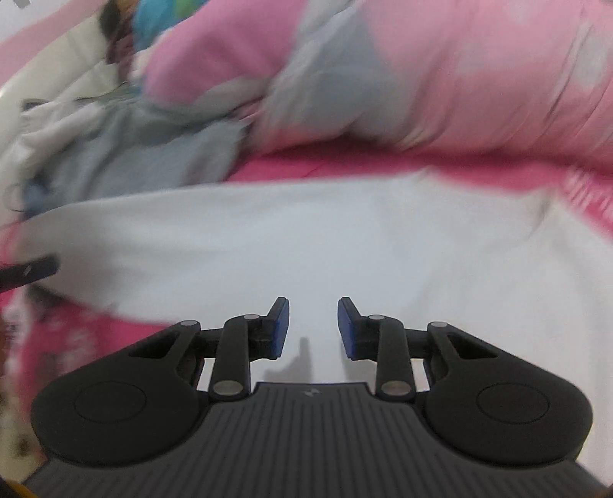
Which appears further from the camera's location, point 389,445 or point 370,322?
point 370,322

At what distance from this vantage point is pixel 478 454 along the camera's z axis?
37 millimetres

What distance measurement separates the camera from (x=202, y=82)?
0.321 m

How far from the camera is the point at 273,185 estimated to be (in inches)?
13.41

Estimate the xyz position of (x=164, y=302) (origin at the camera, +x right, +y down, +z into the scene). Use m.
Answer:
(-0.172, 0.052, 0.297)

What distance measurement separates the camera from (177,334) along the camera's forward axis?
0.085 meters

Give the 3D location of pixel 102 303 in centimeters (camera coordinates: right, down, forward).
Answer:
(-27.3, 5.9, 29.4)

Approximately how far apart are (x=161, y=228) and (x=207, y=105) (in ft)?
0.625

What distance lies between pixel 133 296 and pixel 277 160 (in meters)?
0.268

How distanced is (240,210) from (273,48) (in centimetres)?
20.5

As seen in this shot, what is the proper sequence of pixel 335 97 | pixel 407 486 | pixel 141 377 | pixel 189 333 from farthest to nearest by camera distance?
pixel 335 97
pixel 189 333
pixel 141 377
pixel 407 486

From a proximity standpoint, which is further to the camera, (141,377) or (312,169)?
(312,169)

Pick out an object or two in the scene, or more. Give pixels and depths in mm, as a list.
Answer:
- pink bedspread (326, 163): 368 mm

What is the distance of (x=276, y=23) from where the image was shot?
0.244 meters

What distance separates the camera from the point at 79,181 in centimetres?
29.6

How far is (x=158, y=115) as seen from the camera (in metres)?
0.350

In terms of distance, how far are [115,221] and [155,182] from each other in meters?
0.076

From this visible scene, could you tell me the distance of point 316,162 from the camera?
372 millimetres
